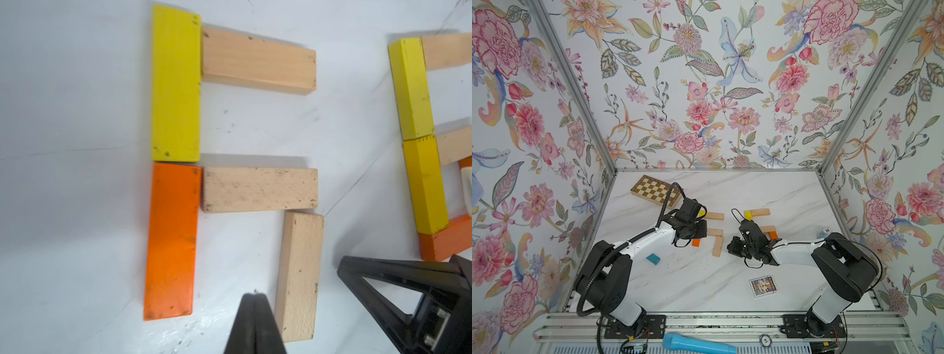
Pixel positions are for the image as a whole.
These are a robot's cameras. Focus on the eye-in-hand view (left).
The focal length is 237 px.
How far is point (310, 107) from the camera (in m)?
0.198
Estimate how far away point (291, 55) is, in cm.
17.6
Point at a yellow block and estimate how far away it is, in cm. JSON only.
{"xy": [175, 82], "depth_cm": 14.5}
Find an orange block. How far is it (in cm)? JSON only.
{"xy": [172, 240], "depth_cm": 14.6}
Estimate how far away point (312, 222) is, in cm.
18.4
